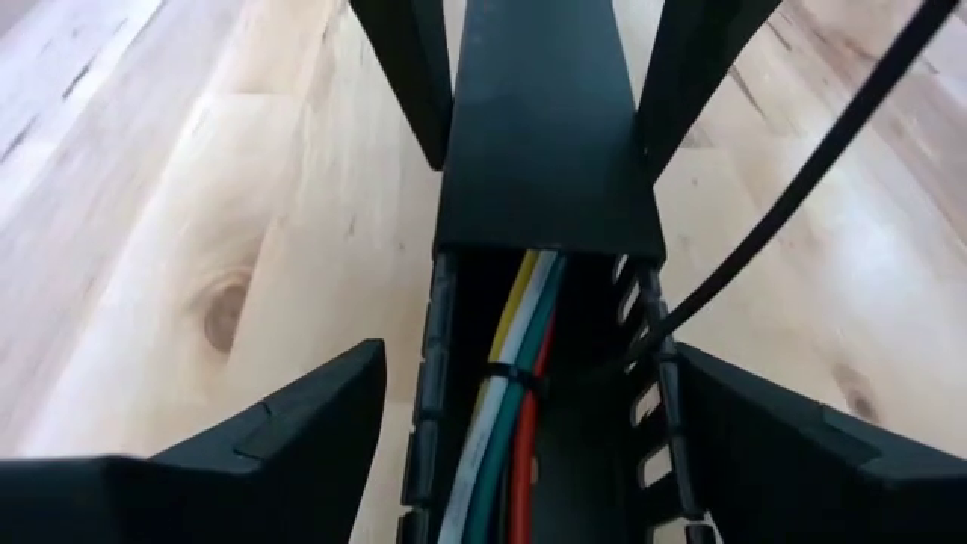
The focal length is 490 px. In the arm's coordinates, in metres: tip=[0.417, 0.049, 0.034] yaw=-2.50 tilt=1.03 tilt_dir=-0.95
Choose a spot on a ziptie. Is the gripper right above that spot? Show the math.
Ziptie: at (511, 377)
Going straight down, the gripper lands at: (532, 361)
Error right in the picture ~ -0.005 m
Error up in the picture ~ -0.005 m
Picture right, in the arm's axes = (cos(yaw), sin(yaw)) = (cos(-2.50), sin(-2.50)) = (-0.801, -0.598)
Picture up, in the arm's axes = (-sin(yaw), cos(yaw)) = (0.598, -0.801)
Move = error right * picture right + error up * picture up = -0.005 * (-0.801, -0.598) + (-0.005) * (0.598, -0.801) = (0.001, 0.007) m
Target = tip + move = (0.417, 0.049) + (0.001, 0.007) = (0.418, 0.056) m
Length of the move = sqrt(0.001**2 + 0.007**2) = 0.007 m
Lined up (within 0.02 m)? 0.007 < 0.02, so yes
